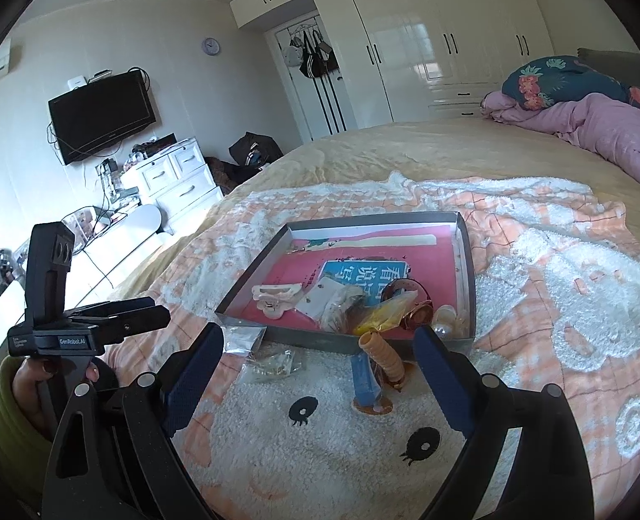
Which is the closer of the two, the beige ribbed tube at x=385, y=355 or the tray wall at x=303, y=339? -> the beige ribbed tube
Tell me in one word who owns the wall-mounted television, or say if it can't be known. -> Unknown
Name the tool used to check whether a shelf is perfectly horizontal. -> A spirit level
How far is the tray wall at x=303, y=339 away from the beige ribbed tube at x=385, y=355? Report lengths in inches. -> 4.0 in
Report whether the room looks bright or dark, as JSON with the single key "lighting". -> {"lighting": "bright"}
Estimate the distance that separates the point at x=416, y=310 and point x=241, y=109. Report lengths in inches. -> 110.9 in
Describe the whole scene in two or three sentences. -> A shallow box with a pink base holds assorted small items on a bed covered with a peach and white blanket that has eyes on it. Black gripper jaws reach in from the bottom of the view, and a hand holds a similar black device at the left. Behind the bed are white cabinets, a white chest of drawers and a wall-mounted television.
